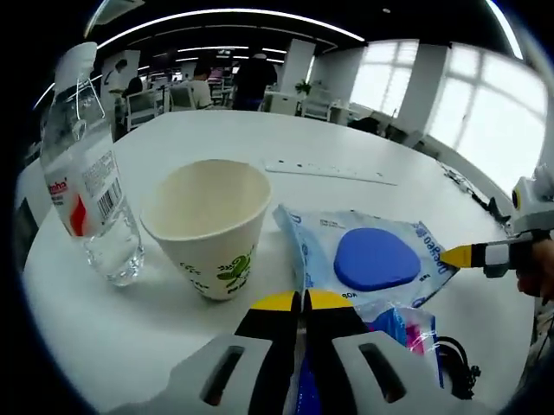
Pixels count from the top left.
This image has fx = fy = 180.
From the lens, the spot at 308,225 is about 18.1 cm away.
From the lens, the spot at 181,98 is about 147.1 cm away.
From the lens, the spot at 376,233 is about 18.8 cm away.
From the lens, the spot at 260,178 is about 10.5 cm away.
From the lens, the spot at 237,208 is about 11.7 cm away.
